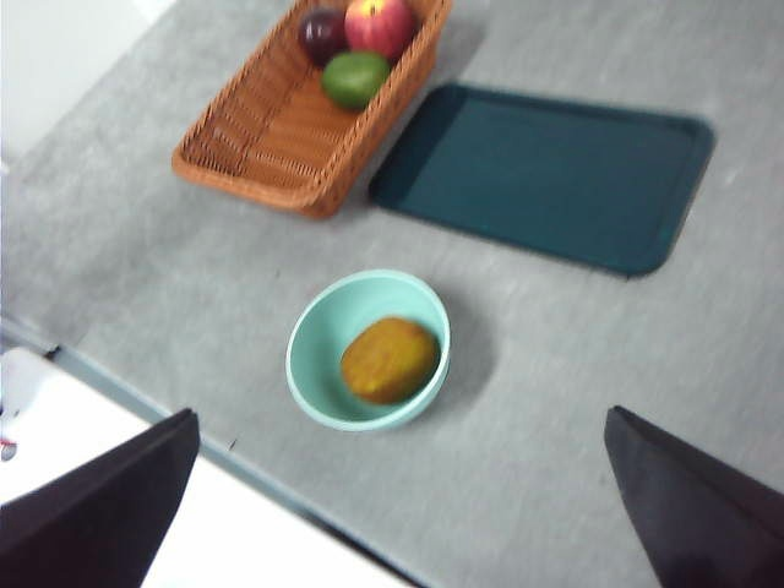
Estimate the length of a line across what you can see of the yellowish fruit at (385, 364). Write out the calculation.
Real size ≈ 7.1 cm
Opposite edges: (355, 395), (423, 327)
Size in pixels = sqrt((423 - 355)^2 + (395 - 327)^2) = 96 px
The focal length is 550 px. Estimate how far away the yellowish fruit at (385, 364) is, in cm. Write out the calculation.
Depth = focal length * real size / size in pixels = 550 * 7.1 / 96 = 40.7 cm
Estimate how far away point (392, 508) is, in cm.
37.9
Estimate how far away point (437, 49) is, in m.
0.61
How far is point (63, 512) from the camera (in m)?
0.08
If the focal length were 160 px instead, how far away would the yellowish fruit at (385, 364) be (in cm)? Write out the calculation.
Depth = focal length * real size / size in pixels = 160 * 7.1 / 96 = 11.8 cm
